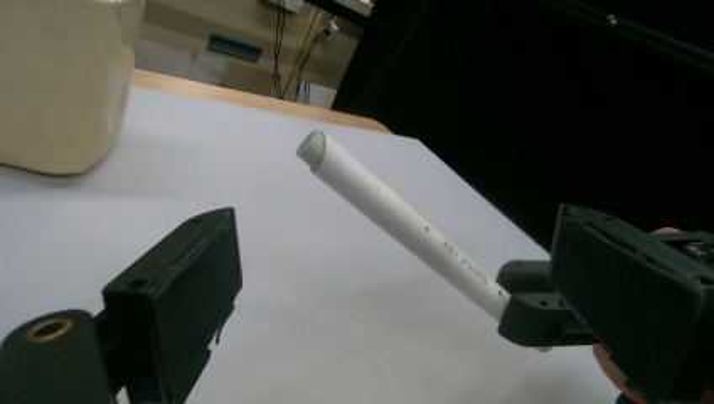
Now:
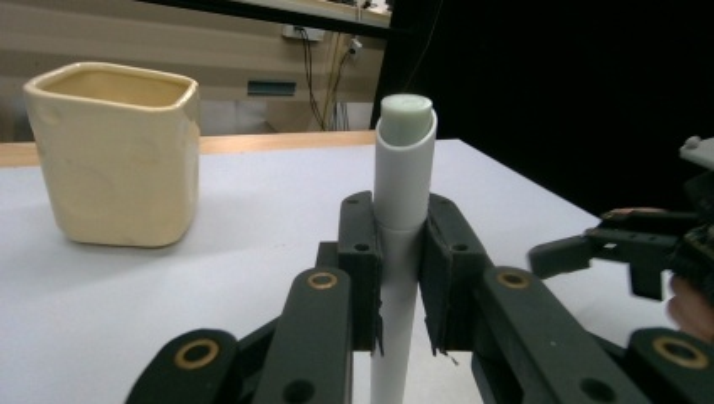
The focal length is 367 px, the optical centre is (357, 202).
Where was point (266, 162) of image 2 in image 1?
[213, 113]
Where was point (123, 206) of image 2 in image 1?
[10, 111]
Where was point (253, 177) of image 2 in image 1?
[193, 125]
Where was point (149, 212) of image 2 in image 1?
[46, 128]
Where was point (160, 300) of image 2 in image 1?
[40, 237]
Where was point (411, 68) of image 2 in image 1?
[382, 63]
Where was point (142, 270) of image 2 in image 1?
[23, 197]
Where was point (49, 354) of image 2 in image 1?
out of view
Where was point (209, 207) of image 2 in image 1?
[133, 145]
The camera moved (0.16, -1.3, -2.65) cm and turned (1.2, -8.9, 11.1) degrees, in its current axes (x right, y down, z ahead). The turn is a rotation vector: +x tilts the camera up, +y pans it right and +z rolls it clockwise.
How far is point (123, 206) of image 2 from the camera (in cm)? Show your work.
Match in image 1: (10, 111)
Lens distortion: small
With the camera's turn undone = (10, 111) rotated by (-1.2, 8.9, -11.1) degrees = (97, 184)
Parallax in x = 97 − 123 = -26 px
Pixels from centre = 97 − 357 = -260 px
Depth = (focal length × move right − pixels from centre × move ahead) ÷ parallax = (367 × 0.16 − (-260) × (-2.65)) ÷ (-26) = (58.72 − 689) ÷ (-26) = -630.28 ÷ (-26) = 24.2 cm
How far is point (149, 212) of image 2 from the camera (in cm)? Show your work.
Match in image 1: (46, 128)
Lens distortion: small
With the camera's turn undone = (46, 128) rotated by (-1.2, 8.9, -11.1) degrees = (127, 193)
Parallax in x = 127 − 149 = -22 px
Pixels from centre = 127 − 357 = -230 px
Depth = (focal length × move right − pixels from centre × move ahead) ÷ parallax = (367 × 0.16 − (-230) × (-2.65)) ÷ (-22) = (58.72 − 609.5) ÷ (-22) = -550.78 ÷ (-22) = 25.0 cm
